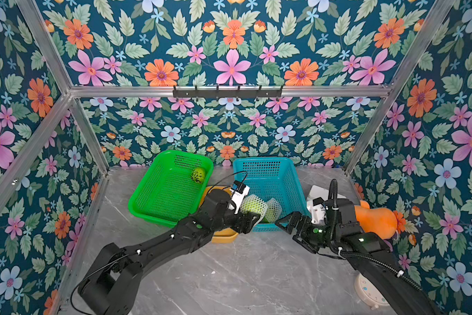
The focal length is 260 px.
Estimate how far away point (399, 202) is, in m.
0.945
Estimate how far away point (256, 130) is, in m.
1.113
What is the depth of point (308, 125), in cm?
109.2
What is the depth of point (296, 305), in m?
0.839
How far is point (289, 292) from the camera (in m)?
0.870
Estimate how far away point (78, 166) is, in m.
1.063
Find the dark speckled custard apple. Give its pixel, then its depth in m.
(197, 175), 1.111 m
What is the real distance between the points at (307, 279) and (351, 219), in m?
0.378
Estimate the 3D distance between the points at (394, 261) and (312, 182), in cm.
69.9
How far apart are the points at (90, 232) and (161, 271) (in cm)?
36.7
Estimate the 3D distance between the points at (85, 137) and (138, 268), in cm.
82.6
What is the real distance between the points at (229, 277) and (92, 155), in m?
0.817
